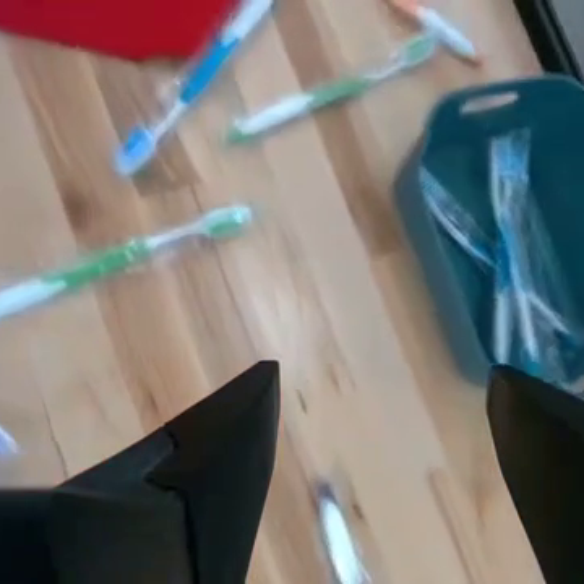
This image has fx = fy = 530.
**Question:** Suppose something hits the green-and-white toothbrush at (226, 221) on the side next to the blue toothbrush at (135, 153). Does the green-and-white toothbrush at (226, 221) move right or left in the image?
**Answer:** right

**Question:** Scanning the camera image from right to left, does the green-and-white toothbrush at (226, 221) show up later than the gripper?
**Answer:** yes

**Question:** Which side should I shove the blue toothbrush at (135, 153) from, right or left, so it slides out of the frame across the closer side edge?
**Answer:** right

